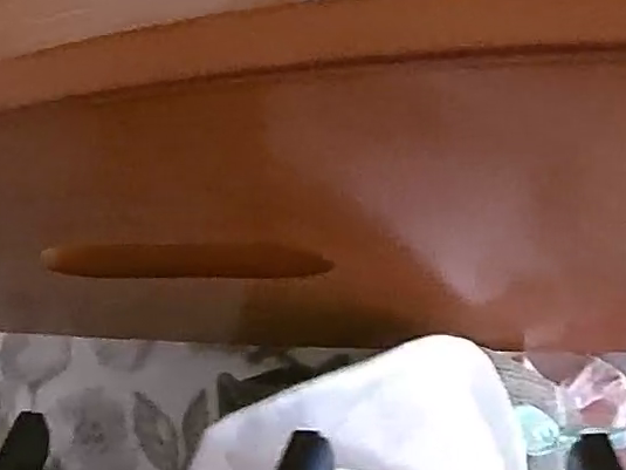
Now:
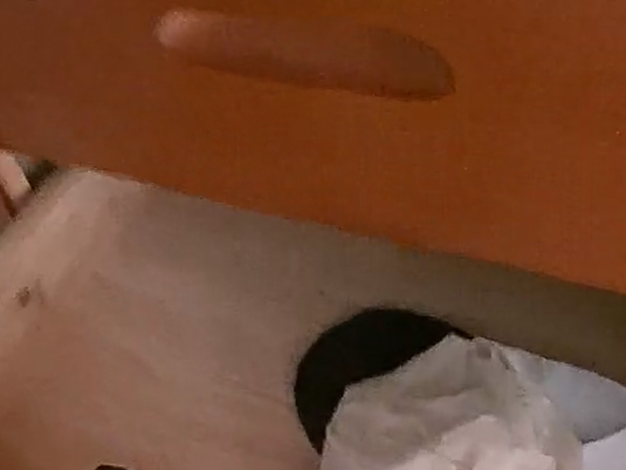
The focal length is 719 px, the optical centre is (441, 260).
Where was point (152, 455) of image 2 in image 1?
[137, 14]
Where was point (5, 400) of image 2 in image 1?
out of view
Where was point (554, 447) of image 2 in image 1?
out of view
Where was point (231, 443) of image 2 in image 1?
out of view
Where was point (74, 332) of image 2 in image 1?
out of view
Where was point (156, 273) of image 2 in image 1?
out of view
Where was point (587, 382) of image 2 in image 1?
out of view
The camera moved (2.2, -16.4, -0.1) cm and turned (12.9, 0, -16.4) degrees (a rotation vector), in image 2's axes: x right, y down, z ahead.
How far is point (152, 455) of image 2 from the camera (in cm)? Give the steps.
Match in image 1: (137, 14)
Lens distortion: too large to triangulate
Depth ≈ 30.5 cm
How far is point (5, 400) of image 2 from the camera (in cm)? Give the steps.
Match in image 1: out of view, so can't triangulate
Depth ≈ 31.4 cm
